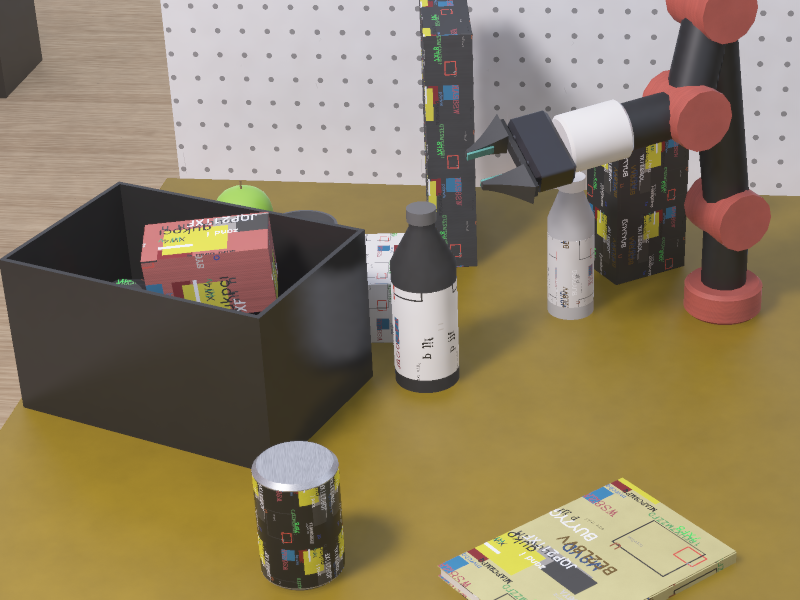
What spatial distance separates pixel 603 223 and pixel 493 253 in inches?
6.07

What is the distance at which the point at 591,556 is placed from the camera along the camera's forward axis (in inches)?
59.06

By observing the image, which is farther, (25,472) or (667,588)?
(25,472)

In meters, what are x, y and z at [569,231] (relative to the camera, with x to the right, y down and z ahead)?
(0.180, -0.073, 1.844)

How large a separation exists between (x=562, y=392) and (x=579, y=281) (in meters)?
0.162

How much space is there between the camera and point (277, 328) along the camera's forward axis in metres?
1.605

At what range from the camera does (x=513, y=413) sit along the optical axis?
5.679 ft

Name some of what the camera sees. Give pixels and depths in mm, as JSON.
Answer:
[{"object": "box", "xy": [449, 122], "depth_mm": 1930}]

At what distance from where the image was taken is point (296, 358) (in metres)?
1.649

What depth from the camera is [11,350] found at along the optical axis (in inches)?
137.57

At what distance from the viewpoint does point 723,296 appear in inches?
73.03

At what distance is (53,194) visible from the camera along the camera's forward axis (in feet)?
13.643

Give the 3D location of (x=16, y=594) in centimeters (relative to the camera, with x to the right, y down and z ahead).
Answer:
(-33.3, 25.5, 150.5)

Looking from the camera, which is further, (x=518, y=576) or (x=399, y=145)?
(x=399, y=145)

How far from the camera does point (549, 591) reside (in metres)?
1.460

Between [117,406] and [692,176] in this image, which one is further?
[692,176]

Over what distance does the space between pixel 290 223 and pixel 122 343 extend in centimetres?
21.7

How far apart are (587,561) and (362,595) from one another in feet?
0.642
